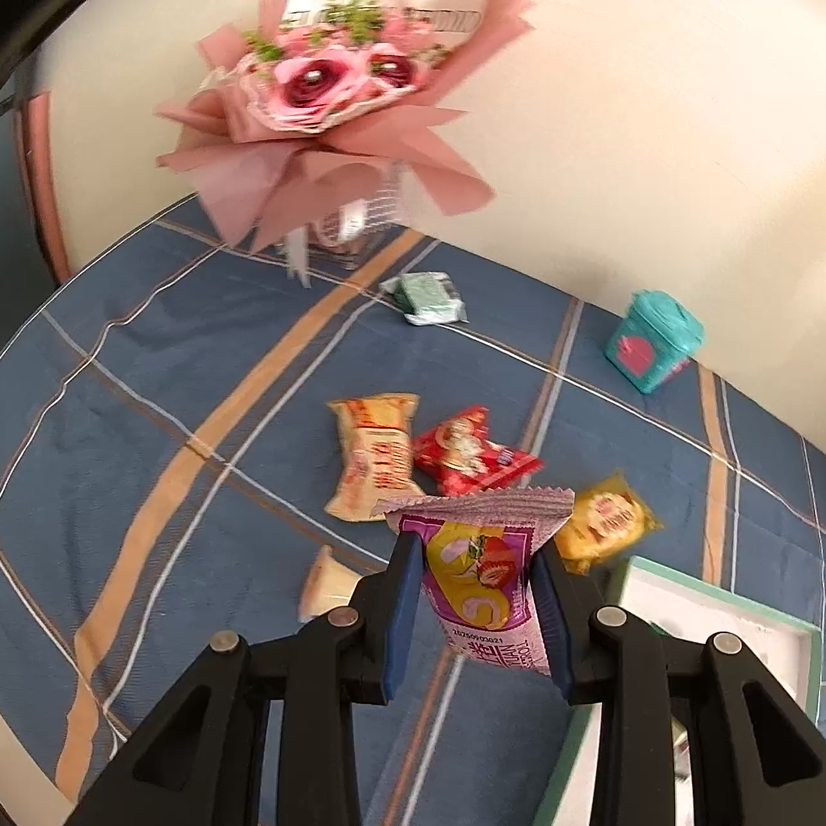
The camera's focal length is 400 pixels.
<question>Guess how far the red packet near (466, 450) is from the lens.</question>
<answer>25.8 centimetres</answer>
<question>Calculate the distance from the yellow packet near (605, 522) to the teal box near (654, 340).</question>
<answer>21.3 centimetres</answer>
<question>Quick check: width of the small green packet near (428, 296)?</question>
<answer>6.8 centimetres</answer>
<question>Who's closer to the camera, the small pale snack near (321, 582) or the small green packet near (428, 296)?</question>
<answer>the small pale snack</answer>
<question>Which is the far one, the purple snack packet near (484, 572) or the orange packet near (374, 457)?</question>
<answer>the orange packet</answer>
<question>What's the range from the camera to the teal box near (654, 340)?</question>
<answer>35.9 centimetres</answer>
